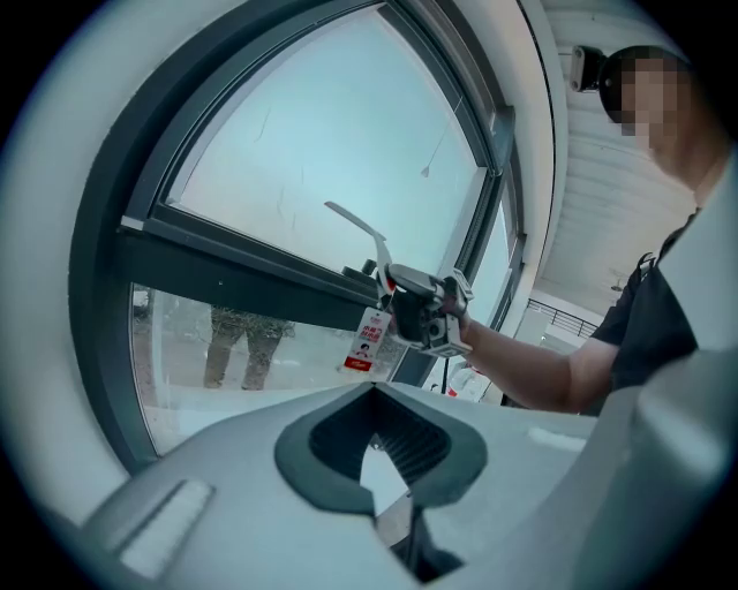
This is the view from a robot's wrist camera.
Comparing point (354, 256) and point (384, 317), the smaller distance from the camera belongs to point (384, 317).
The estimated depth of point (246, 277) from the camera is 0.21 metres.
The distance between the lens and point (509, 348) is 0.25 metres.
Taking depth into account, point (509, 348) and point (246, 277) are 0.44 metres apart.
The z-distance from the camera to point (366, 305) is 0.38 metres.
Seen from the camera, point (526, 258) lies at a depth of 2.14 metres.
